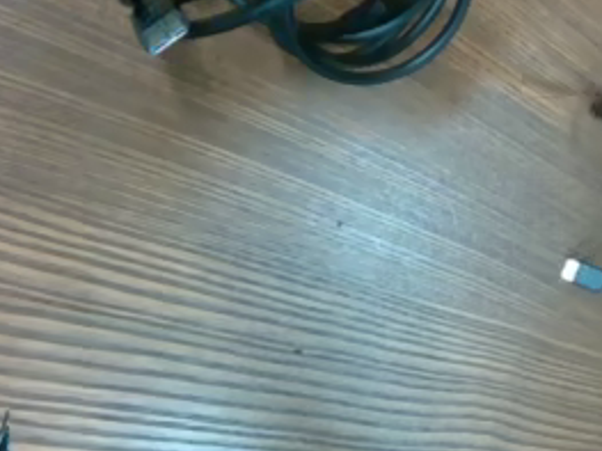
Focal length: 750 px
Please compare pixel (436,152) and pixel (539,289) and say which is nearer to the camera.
pixel (436,152)
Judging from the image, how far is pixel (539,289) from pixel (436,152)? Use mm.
128
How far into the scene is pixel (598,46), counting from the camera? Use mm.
410
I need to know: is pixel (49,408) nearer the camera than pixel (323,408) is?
Yes.
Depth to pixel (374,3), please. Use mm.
326
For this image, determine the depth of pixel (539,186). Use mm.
418
